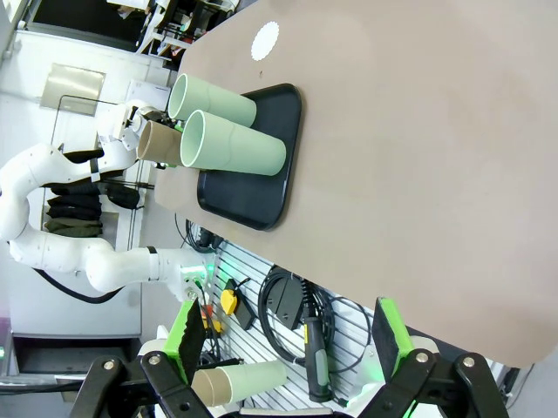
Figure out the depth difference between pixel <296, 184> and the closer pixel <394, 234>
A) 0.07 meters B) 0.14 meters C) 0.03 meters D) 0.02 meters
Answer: B
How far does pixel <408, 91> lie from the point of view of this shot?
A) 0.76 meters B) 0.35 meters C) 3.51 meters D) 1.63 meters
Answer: B
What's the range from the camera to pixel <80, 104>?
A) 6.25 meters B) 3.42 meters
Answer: B
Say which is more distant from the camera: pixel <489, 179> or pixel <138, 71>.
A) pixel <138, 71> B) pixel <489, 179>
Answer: A
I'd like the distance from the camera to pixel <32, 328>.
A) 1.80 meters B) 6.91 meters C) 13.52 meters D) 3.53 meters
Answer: D
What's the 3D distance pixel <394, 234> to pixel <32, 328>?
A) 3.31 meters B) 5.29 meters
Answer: B
